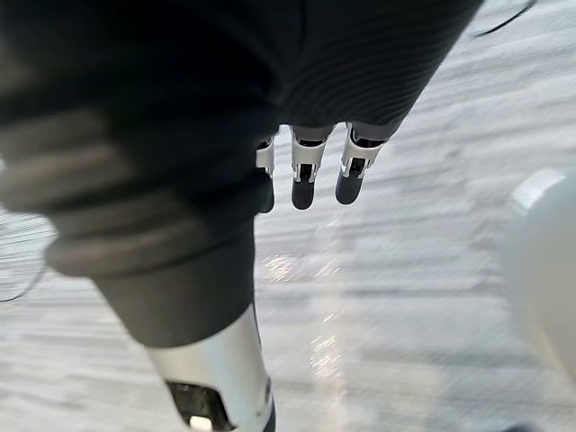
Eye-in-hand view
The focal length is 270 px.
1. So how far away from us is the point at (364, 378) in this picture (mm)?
474 millimetres
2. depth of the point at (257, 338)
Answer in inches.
3.1 inches
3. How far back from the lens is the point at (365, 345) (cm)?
48.5 centimetres
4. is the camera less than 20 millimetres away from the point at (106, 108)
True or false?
false
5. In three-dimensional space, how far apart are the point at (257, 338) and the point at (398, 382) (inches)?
19.1 inches
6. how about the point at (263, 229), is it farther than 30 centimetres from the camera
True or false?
true
